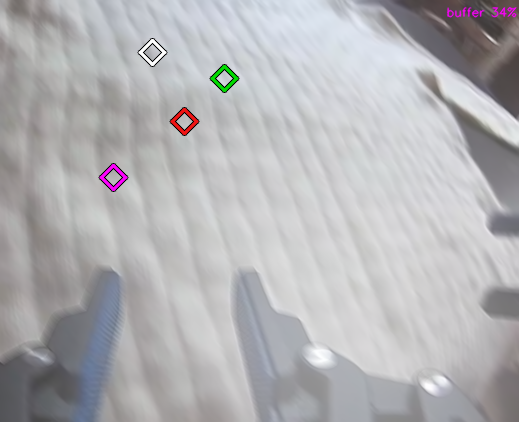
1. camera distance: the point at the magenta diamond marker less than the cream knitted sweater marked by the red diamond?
yes
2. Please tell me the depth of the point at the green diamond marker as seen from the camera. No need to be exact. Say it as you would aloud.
nine inches
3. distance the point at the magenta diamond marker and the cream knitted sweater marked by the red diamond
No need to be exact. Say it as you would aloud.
two inches
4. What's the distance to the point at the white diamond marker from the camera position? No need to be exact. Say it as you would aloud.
nine inches
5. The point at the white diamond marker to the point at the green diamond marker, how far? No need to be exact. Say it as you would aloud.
two inches
